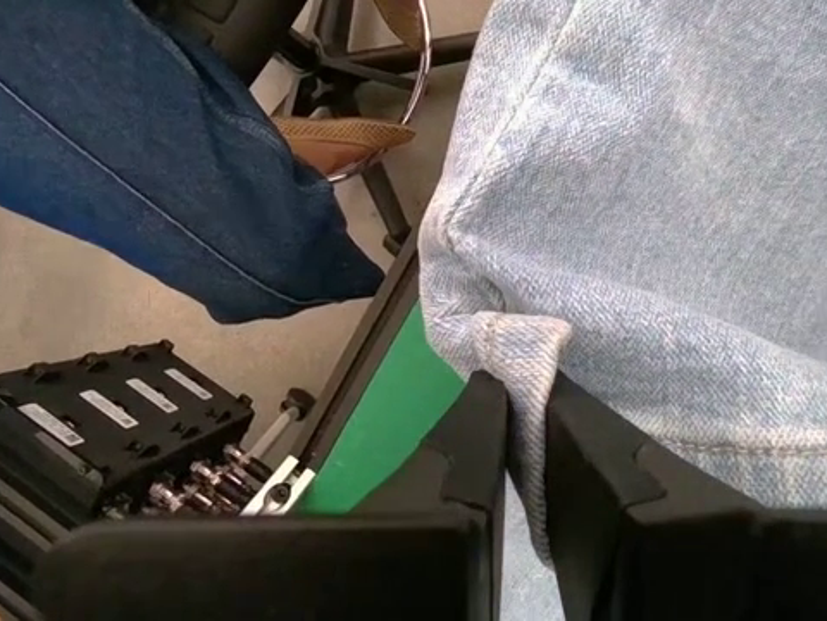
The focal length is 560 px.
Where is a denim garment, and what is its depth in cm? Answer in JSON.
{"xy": [83, 118], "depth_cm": 43.4}
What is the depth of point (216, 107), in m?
0.492
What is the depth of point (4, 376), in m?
0.367
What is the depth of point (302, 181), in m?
0.545
